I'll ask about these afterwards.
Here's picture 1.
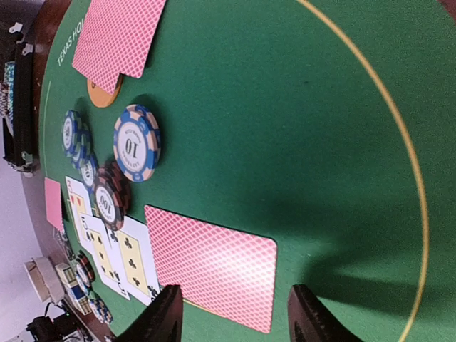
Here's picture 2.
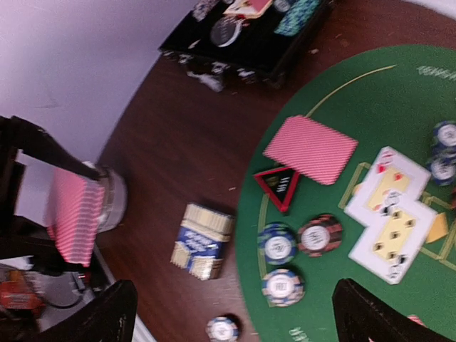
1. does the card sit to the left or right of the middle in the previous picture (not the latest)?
left
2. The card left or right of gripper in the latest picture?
right
